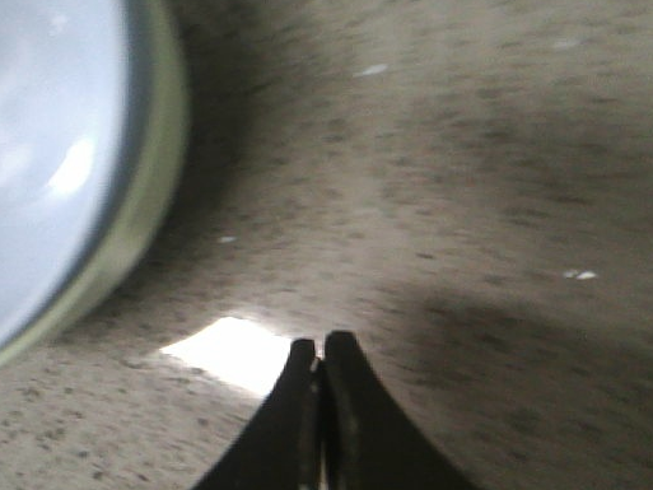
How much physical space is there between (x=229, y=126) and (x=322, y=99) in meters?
0.029

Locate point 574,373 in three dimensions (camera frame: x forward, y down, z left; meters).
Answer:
(0.162, 0.032, -0.063)

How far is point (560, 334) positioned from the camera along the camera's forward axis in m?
0.163

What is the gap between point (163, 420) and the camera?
0.182 m

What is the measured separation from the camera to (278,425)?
8.4 centimetres

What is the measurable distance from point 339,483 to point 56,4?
140mm

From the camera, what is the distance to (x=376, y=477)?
0.233 feet

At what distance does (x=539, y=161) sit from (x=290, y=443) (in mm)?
116

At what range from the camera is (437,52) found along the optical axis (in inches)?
6.83

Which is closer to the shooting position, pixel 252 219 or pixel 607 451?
pixel 607 451

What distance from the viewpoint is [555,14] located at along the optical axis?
16.8cm

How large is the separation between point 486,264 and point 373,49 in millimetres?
68

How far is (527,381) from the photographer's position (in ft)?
0.538

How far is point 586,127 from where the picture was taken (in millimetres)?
165

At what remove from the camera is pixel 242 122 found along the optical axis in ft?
0.601

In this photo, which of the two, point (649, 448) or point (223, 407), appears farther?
point (223, 407)

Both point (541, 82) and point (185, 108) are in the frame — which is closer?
point (185, 108)

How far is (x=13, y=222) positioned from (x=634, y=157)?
164 mm

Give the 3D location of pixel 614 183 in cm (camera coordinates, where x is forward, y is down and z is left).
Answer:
(16.3, -1.6, -7.4)

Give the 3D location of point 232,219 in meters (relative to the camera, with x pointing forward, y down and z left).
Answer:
(0.182, -0.007, 0.027)

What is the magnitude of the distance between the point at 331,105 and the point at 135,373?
0.096 meters
